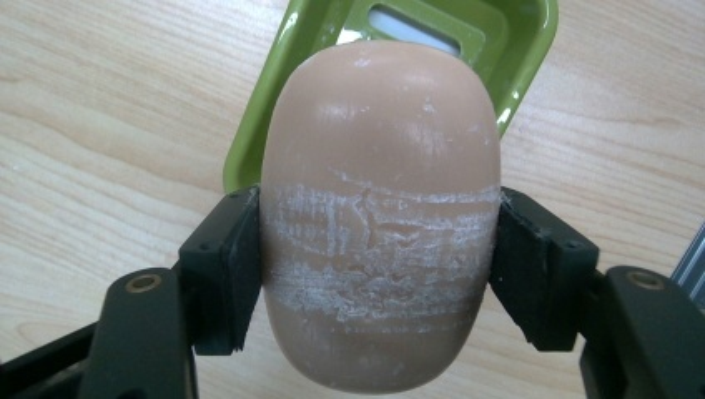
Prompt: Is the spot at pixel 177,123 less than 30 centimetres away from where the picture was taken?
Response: Yes.

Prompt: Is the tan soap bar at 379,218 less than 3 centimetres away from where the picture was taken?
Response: No.

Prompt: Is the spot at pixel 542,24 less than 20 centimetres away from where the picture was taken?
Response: Yes.

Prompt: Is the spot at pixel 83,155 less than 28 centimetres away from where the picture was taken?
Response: Yes.

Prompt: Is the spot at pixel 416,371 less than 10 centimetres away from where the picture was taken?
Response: Yes.

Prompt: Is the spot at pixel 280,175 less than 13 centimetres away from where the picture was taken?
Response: Yes.

